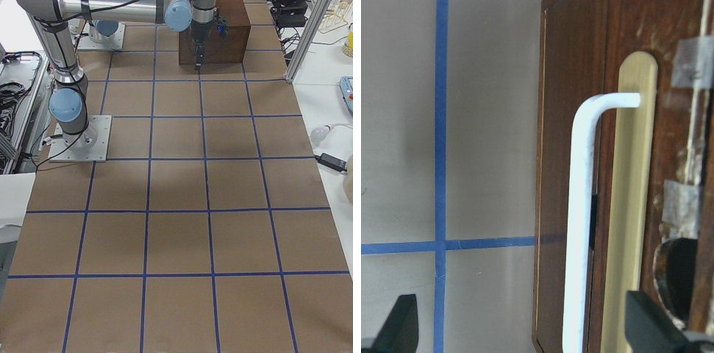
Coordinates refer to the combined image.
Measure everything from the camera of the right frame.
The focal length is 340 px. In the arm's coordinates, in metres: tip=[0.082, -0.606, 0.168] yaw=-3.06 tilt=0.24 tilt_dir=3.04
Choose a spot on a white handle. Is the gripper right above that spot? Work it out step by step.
White handle: pixel (582, 221)
Going straight down, the gripper lands at: (463, 211)
Offset right in the picture ≈ 0.040 m
Offset up in the picture ≈ 0.031 m (measured parallel to the ground, though from here the point appears below the landing spot)
Picture right, in the arm's axes = (cos(yaw), sin(yaw)) = (cos(-3.06), sin(-3.06)) = (-0.997, -0.082)
Picture up, in the arm's axes = (-sin(yaw), cos(yaw)) = (0.082, -0.997)
Move = offset right × picture right + offset up × picture up = 0.040 × (-0.997, -0.082) + 0.031 × (0.082, -0.997) = (-0.037, -0.034) m
New position = tip + move = (0.082, -0.606) + (-0.037, -0.034) = (0.045, -0.640) m
Distance to move = √((-0.037)² + (-0.034)²) = 0.050 m
Lined up (within 0.02 m)? 0.050 ≥ 0.02, so no
